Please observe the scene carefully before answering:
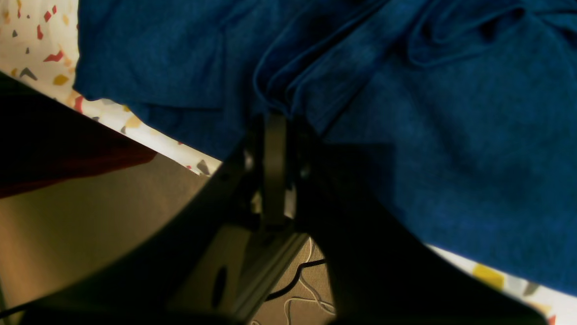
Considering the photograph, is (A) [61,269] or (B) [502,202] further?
(A) [61,269]

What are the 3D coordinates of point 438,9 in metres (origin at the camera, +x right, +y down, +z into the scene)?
(0.059, -0.061, 0.106)

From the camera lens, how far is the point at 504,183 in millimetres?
113

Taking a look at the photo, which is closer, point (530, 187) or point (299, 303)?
point (530, 187)

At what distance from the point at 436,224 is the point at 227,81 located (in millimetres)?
124

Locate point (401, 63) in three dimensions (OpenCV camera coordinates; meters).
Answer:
(0.049, -0.043, 0.117)

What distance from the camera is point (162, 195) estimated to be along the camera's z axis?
1312 millimetres

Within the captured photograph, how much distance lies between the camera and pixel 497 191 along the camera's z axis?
0.115m

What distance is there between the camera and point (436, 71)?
11.4 cm

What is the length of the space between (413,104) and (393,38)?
0.030 m

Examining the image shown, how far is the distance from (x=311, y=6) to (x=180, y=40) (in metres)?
0.073

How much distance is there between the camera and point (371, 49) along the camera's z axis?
0.369 ft

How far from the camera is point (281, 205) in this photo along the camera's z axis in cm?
9.8

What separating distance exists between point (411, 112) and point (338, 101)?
0.034m

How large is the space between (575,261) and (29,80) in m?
0.372

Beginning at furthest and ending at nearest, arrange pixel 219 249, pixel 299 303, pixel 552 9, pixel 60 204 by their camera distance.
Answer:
pixel 60 204 > pixel 299 303 > pixel 552 9 > pixel 219 249

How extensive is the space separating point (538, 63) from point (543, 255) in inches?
3.07

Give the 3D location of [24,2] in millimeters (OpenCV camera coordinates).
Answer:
(-229, -138, 223)

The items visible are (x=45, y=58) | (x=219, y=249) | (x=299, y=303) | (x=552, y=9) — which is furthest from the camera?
(x=299, y=303)

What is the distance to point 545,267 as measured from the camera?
0.376ft

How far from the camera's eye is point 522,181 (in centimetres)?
11.0

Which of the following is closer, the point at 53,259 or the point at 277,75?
the point at 277,75

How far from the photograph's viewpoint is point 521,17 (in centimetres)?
9.8
